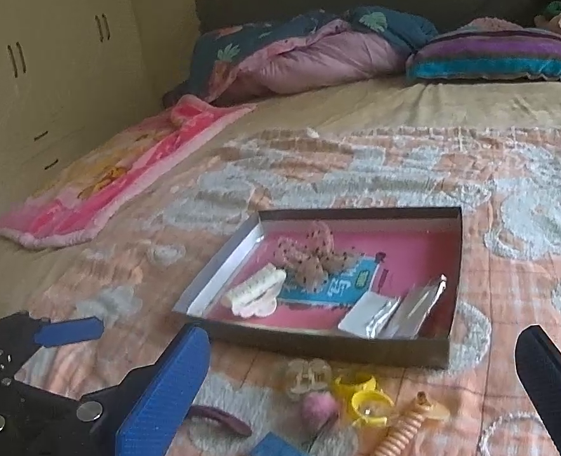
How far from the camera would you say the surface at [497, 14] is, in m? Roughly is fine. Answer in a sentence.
The surface at [497, 14] has a depth from the camera of 1.57 meters.

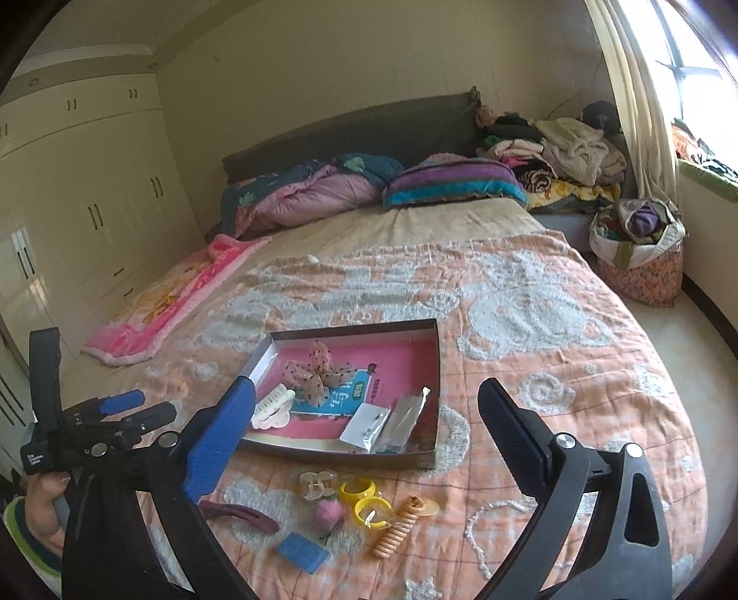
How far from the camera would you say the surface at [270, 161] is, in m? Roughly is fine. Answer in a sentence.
The surface at [270, 161] has a depth from the camera of 2.05 meters.

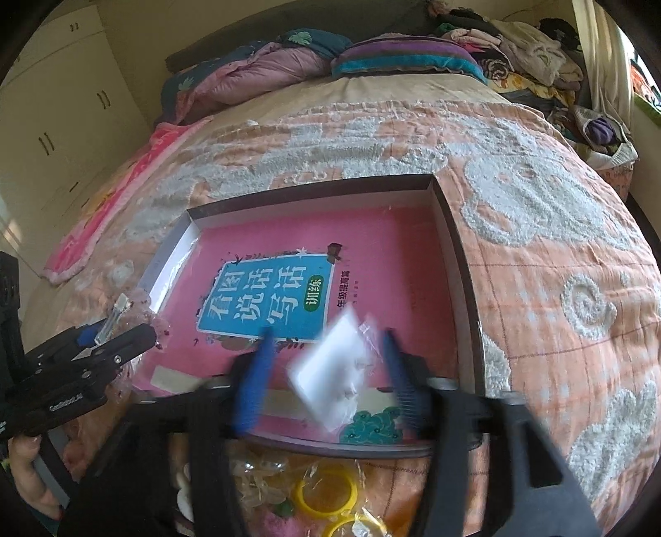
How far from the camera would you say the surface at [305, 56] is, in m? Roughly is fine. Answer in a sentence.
The surface at [305, 56] has a depth from the camera of 0.83 meters.

